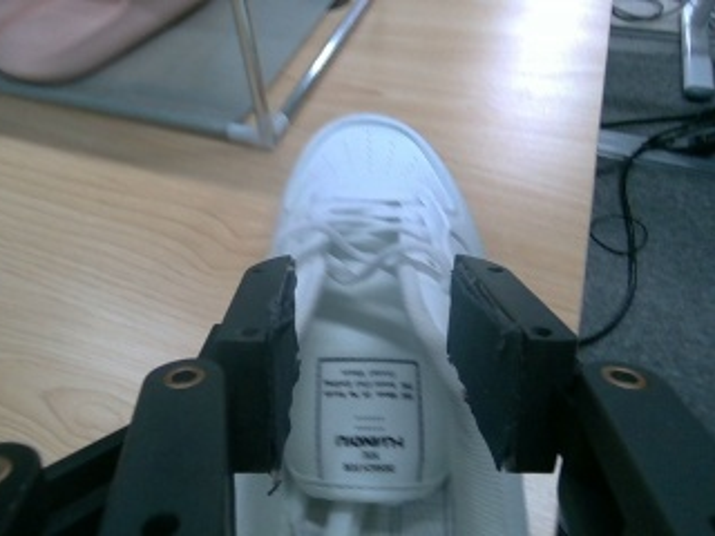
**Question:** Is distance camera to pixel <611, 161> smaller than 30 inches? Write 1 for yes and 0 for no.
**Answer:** 0

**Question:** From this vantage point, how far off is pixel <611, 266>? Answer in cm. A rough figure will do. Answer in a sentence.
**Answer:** Pixel <611, 266> is at a depth of 102 centimetres.

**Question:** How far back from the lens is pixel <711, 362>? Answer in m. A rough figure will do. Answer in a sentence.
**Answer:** From the viewpoint of this photo, pixel <711, 362> is 0.89 metres away.

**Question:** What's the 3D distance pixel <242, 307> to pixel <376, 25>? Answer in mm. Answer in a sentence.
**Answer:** Pixel <376, 25> lies at a distance from pixel <242, 307> of about 405 millimetres.

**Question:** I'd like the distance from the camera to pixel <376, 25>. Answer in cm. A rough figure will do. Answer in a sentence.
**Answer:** The depth of pixel <376, 25> is 42 centimetres.

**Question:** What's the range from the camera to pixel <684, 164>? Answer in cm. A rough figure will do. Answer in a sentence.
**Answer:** From the lens, pixel <684, 164> is about 117 centimetres away.

